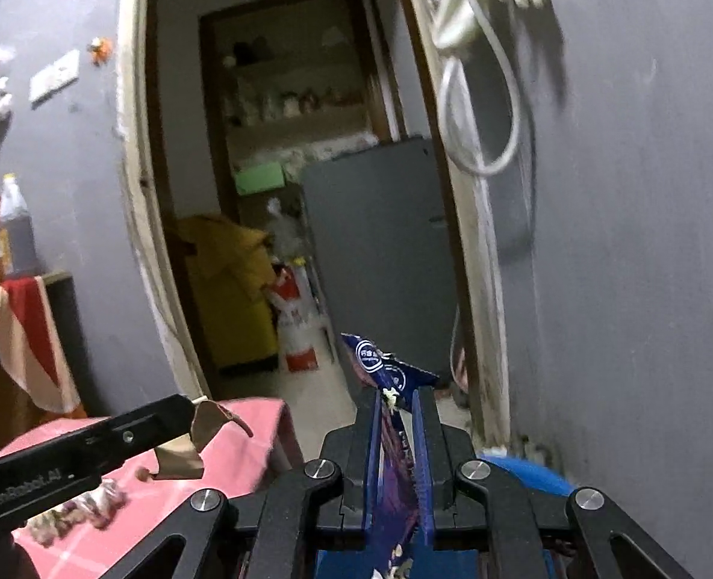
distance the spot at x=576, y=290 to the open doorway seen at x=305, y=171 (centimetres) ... 79.3
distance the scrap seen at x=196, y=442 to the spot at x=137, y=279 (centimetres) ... 70.0
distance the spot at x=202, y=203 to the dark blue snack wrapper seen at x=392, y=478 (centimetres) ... 200.8
